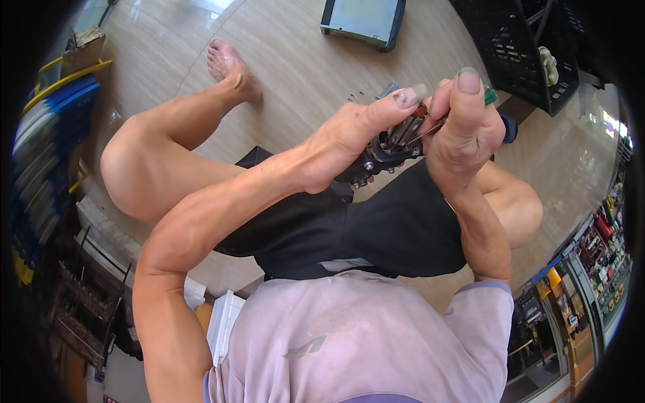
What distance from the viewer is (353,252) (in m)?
0.364

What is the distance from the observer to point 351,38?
0.400m

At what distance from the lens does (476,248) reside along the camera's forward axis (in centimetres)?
22.8

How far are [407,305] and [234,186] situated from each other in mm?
259

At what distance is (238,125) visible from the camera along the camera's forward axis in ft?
1.800

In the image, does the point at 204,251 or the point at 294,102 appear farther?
the point at 294,102

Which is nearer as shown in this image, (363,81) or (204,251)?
(204,251)

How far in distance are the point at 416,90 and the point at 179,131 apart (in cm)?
30.1

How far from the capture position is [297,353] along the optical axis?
161 mm

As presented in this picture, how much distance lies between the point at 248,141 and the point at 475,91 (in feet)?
2.025

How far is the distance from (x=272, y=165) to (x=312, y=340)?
0.564 feet

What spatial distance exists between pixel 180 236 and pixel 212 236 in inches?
1.48

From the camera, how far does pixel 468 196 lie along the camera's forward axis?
169 mm

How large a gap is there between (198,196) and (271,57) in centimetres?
46.4

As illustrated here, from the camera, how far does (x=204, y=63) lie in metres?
0.409

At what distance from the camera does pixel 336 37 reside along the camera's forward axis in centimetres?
39.9

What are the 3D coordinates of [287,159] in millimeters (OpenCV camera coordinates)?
(-33, -42, 181)

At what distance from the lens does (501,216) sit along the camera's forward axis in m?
0.253

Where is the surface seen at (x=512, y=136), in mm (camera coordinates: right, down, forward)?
(680, -255, 469)

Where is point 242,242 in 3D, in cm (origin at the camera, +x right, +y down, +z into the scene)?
(-14.1, 6.2, 33.4)
